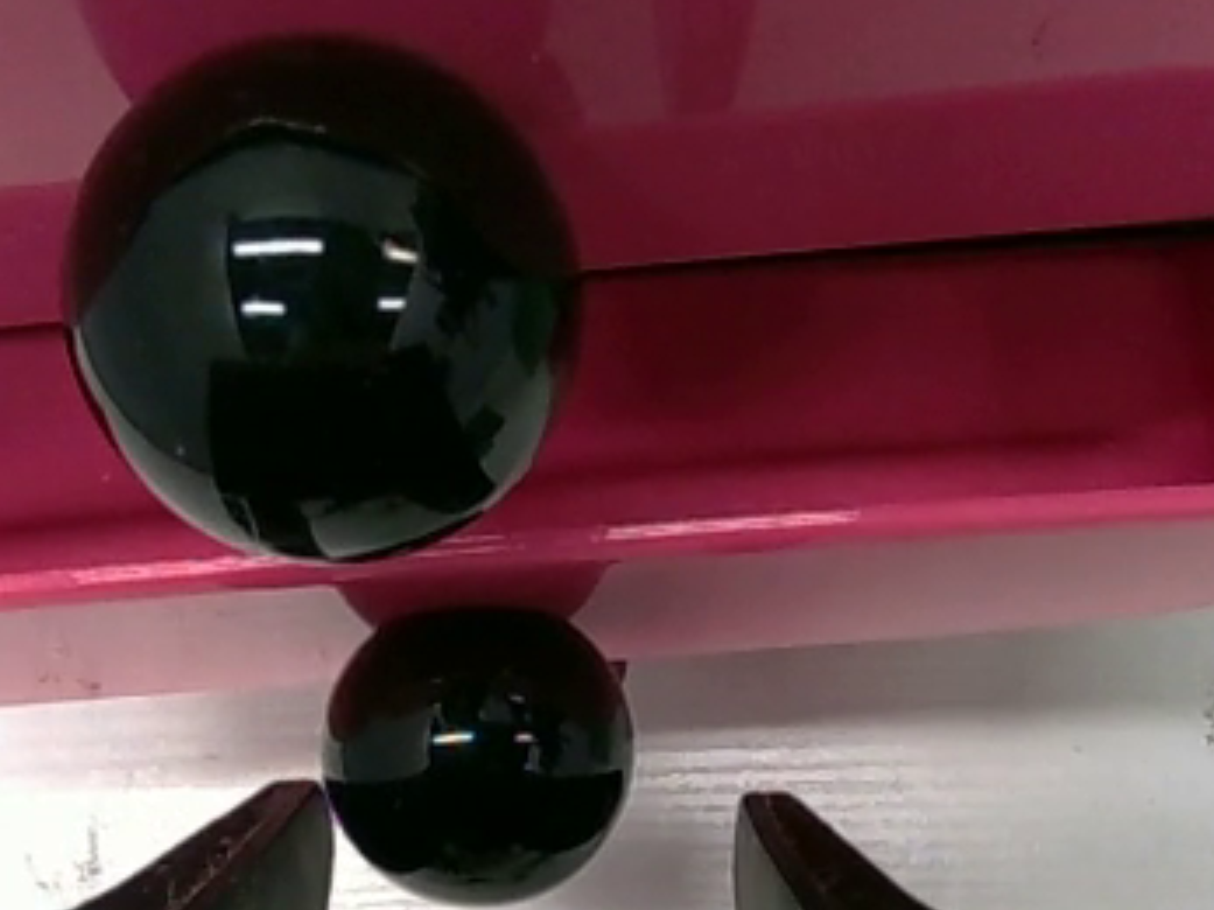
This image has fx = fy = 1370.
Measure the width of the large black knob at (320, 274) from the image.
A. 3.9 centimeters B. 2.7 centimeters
B
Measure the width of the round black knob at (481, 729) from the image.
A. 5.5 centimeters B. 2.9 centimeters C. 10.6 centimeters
B
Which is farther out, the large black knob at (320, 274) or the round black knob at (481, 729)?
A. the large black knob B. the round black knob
B
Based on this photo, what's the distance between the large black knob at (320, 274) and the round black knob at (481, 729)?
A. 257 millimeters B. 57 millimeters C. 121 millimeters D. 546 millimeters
B
